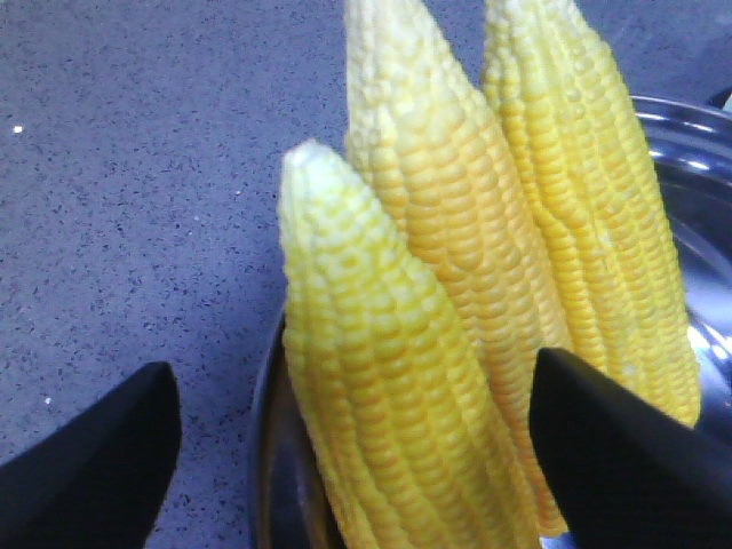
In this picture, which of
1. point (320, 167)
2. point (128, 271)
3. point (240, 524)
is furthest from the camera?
point (128, 271)

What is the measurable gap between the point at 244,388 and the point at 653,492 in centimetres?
22.3

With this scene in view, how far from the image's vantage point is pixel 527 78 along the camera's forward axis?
150 mm

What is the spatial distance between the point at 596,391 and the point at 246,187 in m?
0.261

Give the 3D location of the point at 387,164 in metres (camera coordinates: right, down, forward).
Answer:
(0.008, -0.019, 0.129)

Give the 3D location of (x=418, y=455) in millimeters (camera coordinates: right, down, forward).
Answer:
(14, 43, 121)

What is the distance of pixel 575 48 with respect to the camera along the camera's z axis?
148 mm

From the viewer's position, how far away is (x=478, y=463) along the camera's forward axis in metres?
0.126

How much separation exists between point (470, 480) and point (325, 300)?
0.053 metres

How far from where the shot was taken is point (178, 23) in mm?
384

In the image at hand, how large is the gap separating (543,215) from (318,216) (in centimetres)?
7.7

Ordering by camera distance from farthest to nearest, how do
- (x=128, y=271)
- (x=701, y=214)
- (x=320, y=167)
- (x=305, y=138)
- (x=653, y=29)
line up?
1. (x=653, y=29)
2. (x=305, y=138)
3. (x=128, y=271)
4. (x=701, y=214)
5. (x=320, y=167)

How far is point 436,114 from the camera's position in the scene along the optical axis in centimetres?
12.6

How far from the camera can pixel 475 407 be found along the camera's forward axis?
0.125m

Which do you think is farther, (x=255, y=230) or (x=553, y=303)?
(x=255, y=230)

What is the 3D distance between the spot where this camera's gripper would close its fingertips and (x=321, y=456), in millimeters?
18

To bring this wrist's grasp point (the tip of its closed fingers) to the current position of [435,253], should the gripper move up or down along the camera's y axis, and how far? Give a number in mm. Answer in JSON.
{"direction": "up", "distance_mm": 29}

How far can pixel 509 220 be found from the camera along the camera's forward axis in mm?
139

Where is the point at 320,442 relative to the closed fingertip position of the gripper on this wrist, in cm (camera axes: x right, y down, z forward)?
(-0.7, 1.2, 0.4)

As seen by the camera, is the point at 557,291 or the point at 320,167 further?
the point at 557,291

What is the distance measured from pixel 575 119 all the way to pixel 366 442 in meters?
0.099

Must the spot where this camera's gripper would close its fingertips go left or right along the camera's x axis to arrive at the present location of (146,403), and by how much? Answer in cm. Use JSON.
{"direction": "left", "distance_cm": 3.7}

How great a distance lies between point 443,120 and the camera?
126 millimetres

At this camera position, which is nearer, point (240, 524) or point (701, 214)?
point (701, 214)

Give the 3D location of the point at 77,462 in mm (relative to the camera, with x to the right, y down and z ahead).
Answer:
(-38, 30, 80)

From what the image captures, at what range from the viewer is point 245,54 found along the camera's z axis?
37.7 centimetres
